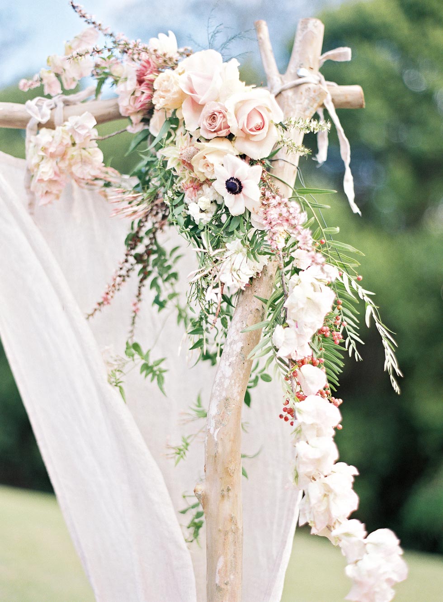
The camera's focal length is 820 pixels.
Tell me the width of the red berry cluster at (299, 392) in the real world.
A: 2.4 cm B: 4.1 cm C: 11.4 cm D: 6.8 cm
D
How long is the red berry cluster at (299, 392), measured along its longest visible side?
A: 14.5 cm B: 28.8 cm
A
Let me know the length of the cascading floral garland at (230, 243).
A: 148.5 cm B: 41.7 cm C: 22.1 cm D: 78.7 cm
D
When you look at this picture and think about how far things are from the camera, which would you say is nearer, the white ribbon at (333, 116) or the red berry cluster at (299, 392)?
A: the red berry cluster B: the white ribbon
A
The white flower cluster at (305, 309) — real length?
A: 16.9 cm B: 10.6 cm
B
